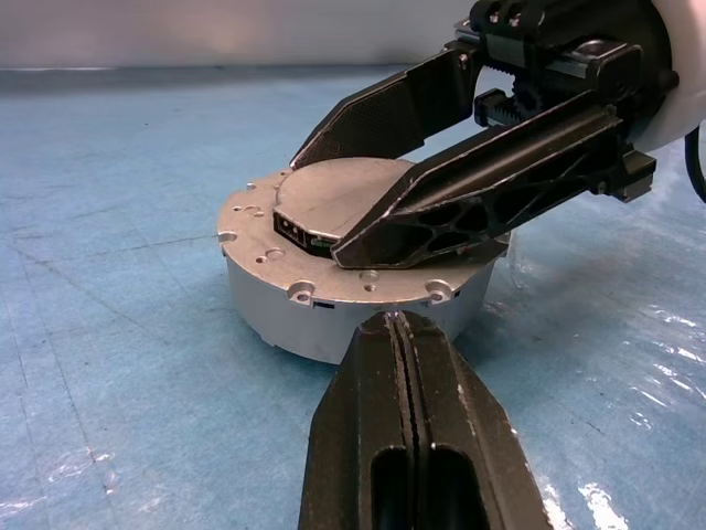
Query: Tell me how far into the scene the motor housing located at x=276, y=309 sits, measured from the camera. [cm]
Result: 12.7
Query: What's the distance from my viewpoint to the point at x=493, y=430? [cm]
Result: 6.4
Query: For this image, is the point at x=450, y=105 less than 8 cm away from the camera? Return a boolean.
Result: False
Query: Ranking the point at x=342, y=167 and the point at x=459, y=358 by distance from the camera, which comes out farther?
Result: point at x=342, y=167
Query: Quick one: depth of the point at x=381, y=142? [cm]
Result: 16.2
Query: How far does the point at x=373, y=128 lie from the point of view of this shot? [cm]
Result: 15.8
